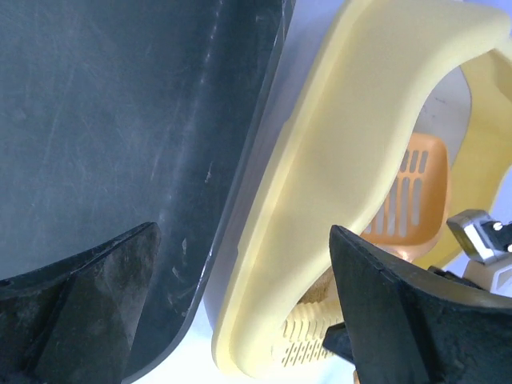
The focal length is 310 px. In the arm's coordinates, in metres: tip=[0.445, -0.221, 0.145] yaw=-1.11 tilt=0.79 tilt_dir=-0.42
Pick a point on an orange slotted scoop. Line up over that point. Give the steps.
Orange slotted scoop: at (408, 223)
Where the gripper would land: (157, 167)
Error right in the picture ~ 0.210 m
Error up in the picture ~ -0.075 m
Picture right, in the arm's axes = (cos(yaw), sin(yaw)) = (cos(-1.11), sin(-1.11)) = (0.445, -0.896)
Picture up, in the arm's axes = (-sin(yaw), cos(yaw)) = (0.896, 0.445)
Move = error right * picture right + error up * picture up = 0.210 * (0.445, -0.896) + (-0.075) * (0.896, 0.445) = (0.026, -0.222) m
Target = tip + move = (0.445, -0.221) + (0.026, -0.222) = (0.471, -0.443) m
Length of the move = sqrt(0.026**2 + (-0.222)**2) = 0.224 m
Lined up before moving (within 0.02 m)? 0.224 >= 0.02, so no
